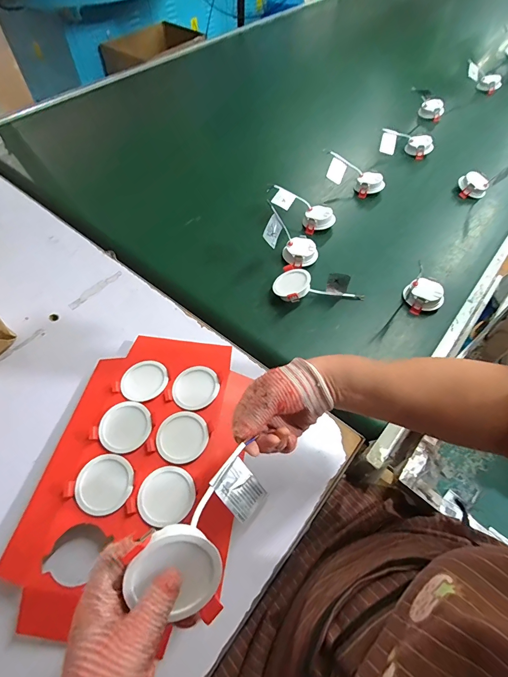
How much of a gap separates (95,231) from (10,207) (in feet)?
0.735

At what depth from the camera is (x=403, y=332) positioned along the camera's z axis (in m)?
0.653

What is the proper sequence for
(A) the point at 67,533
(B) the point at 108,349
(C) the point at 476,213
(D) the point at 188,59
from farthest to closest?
(D) the point at 188,59, (C) the point at 476,213, (B) the point at 108,349, (A) the point at 67,533

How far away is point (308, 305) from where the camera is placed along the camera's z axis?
66.8 cm

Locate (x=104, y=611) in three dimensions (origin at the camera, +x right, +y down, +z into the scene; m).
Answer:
(-0.108, 0.196, 0.251)

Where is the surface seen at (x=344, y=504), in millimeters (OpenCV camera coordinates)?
(136, 249, 526)

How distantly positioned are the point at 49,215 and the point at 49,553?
0.694 meters

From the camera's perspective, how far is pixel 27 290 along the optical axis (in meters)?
0.662

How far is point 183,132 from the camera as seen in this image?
1.545 metres

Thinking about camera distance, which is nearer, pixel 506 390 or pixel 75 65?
pixel 506 390

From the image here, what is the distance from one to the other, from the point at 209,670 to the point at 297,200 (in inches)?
31.71

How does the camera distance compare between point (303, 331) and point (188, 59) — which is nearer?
point (303, 331)

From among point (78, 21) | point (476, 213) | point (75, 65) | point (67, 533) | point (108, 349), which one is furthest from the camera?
point (75, 65)

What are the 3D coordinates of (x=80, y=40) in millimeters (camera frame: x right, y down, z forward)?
(-992, -1705, 2003)

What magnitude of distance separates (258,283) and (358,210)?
389 mm

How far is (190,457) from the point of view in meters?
0.481

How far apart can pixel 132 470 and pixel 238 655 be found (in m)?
0.259

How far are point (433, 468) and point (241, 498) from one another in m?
0.337

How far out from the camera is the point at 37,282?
0.674 m

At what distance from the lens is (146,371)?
553mm

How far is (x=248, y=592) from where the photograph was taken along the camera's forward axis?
42.3 cm

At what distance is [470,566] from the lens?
240 millimetres

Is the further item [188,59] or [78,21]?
[78,21]
